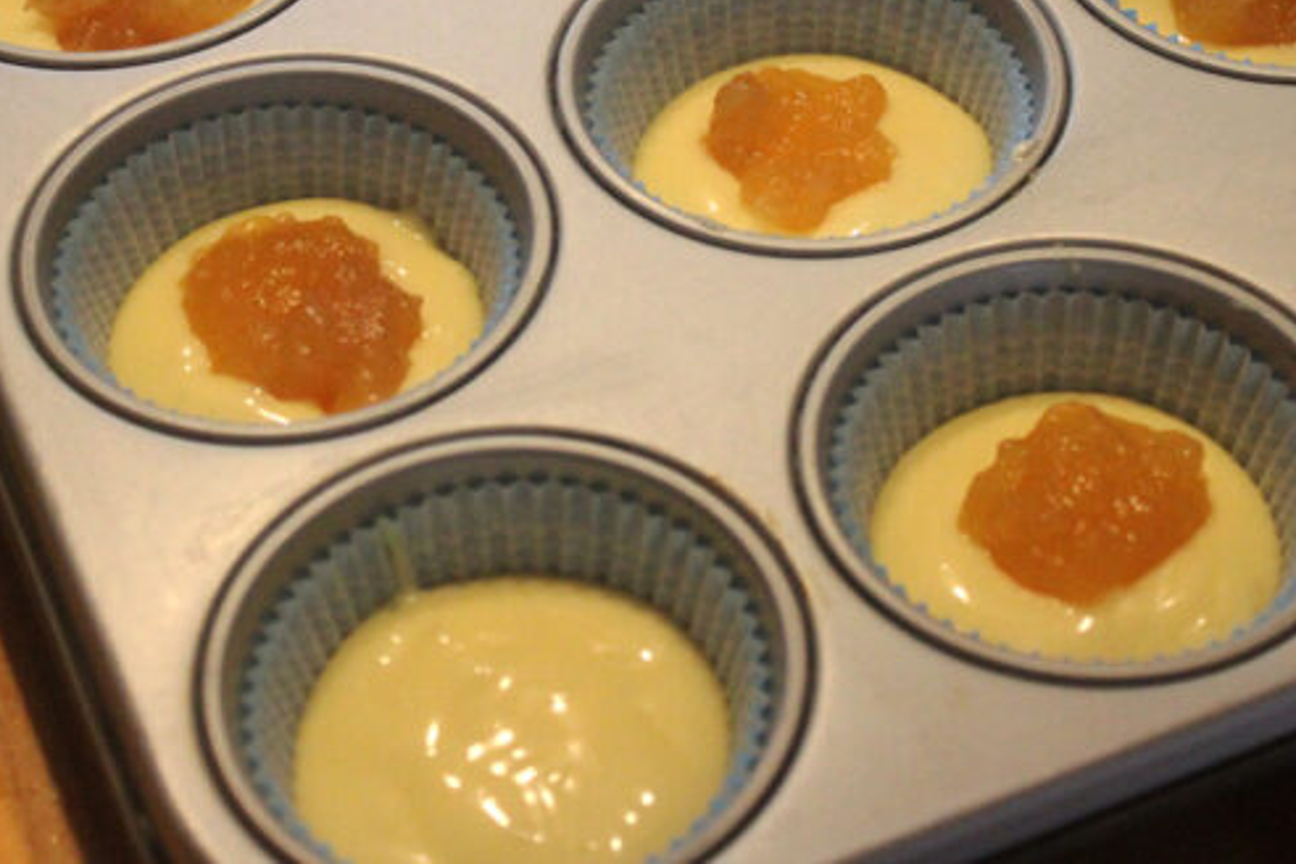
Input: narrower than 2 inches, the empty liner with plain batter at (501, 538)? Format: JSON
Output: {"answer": false}
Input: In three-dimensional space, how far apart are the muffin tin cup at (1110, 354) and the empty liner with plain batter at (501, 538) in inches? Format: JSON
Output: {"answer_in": 3.4}
